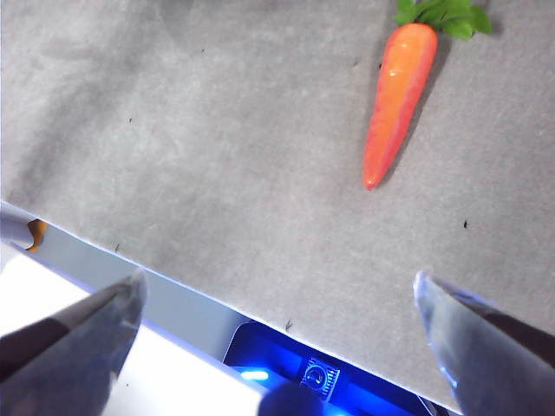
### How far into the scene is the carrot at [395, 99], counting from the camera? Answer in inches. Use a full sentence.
The carrot at [395, 99] appears at a camera distance of 12.5 inches.

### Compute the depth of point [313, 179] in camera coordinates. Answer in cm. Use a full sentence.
The depth of point [313, 179] is 35.9 centimetres.

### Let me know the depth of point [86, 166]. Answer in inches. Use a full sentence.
The distance between the lens and point [86, 166] is 19.0 inches.

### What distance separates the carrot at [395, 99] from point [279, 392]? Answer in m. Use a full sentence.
The straight-line distance between the carrot at [395, 99] and point [279, 392] is 0.256 metres.

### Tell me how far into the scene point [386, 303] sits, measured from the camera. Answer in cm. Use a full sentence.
From the viewpoint of this photo, point [386, 303] is 30.6 centimetres away.

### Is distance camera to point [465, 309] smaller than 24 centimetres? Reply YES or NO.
YES

